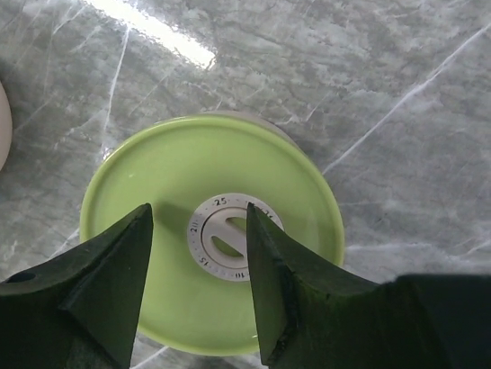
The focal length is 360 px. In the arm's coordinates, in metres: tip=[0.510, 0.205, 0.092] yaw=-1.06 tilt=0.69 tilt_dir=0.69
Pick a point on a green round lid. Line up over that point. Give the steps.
Green round lid: at (182, 162)
Going straight down, the gripper lands at: (199, 210)
Gap right in the image ≈ -0.007 m
Gap up in the image ≈ 0.021 m
Image right, in the arm's axes = (cos(yaw), sin(yaw)) = (cos(-1.06), sin(-1.06)) = (0.489, -0.872)
Image up, in the arm's axes = (-sin(yaw), cos(yaw)) = (0.872, 0.489)
Move = gap right × image right + gap up × image up = -0.007 × (0.489, -0.872) + 0.021 × (0.872, 0.489) = (0.015, 0.016) m
New position = tip + move = (0.510, 0.205) + (0.015, 0.016) = (0.525, 0.221) m
Distance to move = √(0.015² + 0.016²) = 0.022 m
Already lined up (within 0.02 m)? 0.022 ≥ 0.02, so no
